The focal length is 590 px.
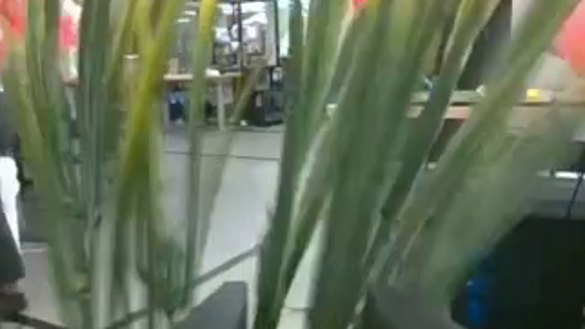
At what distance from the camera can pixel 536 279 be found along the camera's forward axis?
7.295 ft

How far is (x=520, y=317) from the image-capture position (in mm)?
2281

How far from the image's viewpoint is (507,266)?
225.6 cm

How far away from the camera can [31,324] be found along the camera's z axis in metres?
2.392
